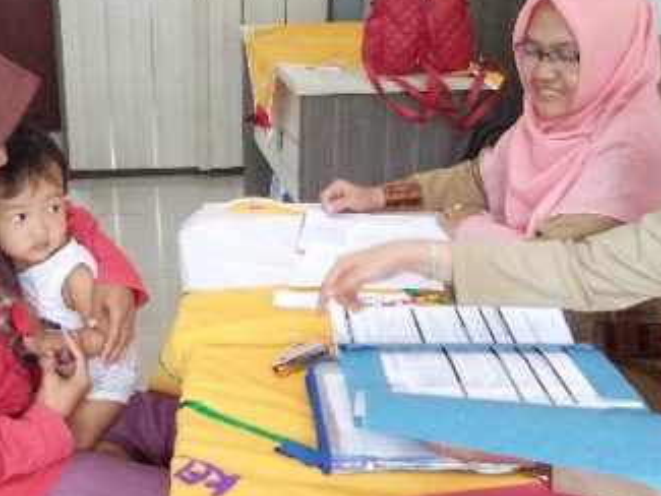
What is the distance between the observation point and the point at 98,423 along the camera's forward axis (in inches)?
61.0

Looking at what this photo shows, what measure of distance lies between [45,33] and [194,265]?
3757 mm

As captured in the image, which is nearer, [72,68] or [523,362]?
[523,362]

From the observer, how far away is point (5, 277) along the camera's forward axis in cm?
146

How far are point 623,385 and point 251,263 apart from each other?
711 millimetres

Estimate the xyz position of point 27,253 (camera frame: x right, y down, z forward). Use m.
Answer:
(-0.45, 0.01, 1.54)

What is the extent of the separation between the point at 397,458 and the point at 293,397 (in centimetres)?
20

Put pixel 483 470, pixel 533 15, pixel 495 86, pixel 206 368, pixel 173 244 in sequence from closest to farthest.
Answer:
pixel 483 470, pixel 206 368, pixel 533 15, pixel 495 86, pixel 173 244

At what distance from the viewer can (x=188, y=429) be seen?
1.17 m

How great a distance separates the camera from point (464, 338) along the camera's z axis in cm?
128

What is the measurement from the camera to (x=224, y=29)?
4.71 m

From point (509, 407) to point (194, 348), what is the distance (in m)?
0.58

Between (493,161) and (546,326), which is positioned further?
(493,161)

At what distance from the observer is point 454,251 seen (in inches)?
59.9

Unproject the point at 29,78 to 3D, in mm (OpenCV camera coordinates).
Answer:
(-400, -225, 1391)

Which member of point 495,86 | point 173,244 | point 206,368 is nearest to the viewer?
point 206,368

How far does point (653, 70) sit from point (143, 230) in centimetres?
269

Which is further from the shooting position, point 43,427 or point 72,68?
point 72,68

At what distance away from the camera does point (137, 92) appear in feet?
15.7

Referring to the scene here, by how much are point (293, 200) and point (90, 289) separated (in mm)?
1575

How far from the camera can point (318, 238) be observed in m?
1.79

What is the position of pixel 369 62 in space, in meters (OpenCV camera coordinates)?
(0.11, -0.52, 2.94)

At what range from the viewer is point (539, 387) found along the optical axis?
1126 mm
